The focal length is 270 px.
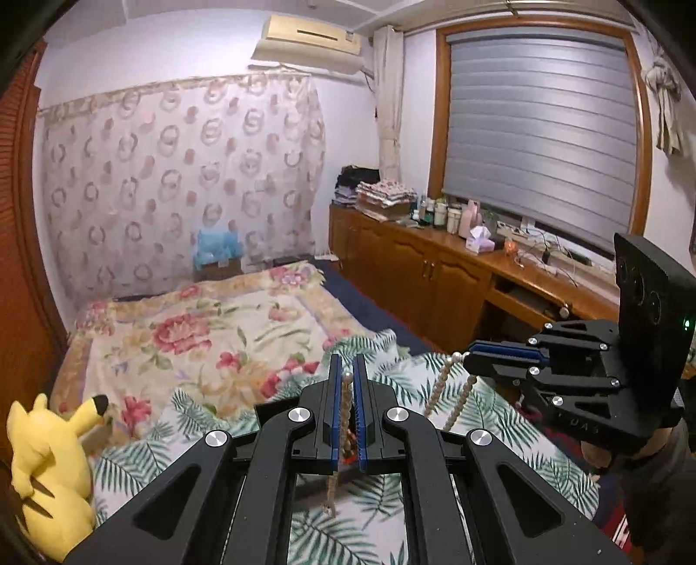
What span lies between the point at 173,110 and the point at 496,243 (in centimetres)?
229.1

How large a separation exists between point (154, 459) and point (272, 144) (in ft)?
6.715

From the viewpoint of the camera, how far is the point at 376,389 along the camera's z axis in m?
0.093

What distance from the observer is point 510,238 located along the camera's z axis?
1.390 metres

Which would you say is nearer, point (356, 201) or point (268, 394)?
point (268, 394)

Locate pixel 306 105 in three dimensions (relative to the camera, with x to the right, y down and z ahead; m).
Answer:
(-0.325, -1.507, 1.709)

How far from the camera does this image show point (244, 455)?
0.066 meters

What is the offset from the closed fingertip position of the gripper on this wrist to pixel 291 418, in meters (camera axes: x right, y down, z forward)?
(-0.018, 0.005, -0.052)

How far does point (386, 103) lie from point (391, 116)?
0.131m

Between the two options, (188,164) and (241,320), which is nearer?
(241,320)

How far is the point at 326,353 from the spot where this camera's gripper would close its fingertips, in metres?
0.712

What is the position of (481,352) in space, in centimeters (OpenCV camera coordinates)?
(8.9, 3.8, 16.0)

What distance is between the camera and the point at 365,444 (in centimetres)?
7.0

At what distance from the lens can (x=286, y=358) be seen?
2.889 ft

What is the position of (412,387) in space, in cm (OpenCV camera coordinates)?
(11.3, 16.1, 44.2)

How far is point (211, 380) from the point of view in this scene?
74.2 centimetres

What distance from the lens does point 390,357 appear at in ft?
2.669

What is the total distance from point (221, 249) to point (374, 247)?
3.713ft

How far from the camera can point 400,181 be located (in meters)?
2.037

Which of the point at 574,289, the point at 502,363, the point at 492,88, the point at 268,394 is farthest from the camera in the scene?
the point at 492,88

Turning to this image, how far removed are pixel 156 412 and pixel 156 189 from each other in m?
1.578

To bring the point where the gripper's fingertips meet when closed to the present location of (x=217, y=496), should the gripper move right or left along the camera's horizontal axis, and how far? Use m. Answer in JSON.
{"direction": "left", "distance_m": 0.033}

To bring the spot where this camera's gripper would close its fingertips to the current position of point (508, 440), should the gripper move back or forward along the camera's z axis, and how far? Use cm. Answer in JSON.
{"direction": "forward", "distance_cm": 20.3}

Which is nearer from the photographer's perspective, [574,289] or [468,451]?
[468,451]

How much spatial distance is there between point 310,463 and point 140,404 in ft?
2.796

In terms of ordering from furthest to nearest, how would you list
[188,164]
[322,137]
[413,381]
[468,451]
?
[322,137] > [188,164] > [413,381] > [468,451]

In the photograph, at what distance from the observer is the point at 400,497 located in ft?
0.875
